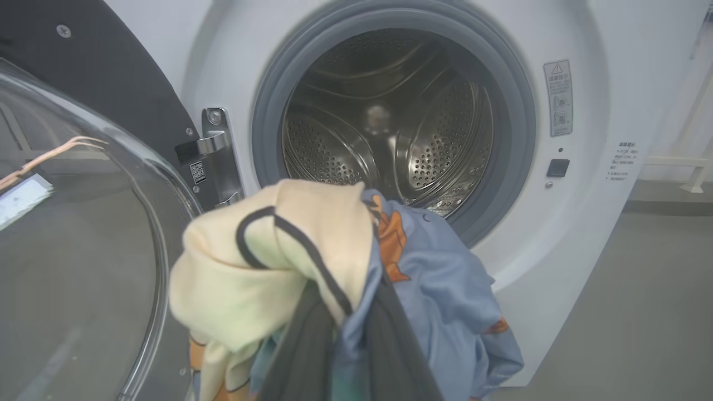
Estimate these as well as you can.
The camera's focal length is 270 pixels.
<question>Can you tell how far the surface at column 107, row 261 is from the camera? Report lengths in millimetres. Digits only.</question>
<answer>218</answer>
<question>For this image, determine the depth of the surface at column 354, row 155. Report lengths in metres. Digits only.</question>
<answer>0.659</answer>
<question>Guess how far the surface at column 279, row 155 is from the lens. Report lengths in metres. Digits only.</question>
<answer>0.333</answer>
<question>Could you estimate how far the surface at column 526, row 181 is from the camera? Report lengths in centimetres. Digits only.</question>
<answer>33.6</answer>
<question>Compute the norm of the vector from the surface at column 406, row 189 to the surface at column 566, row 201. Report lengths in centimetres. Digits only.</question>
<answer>38.5</answer>
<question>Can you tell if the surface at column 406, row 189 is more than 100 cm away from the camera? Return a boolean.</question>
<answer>false</answer>
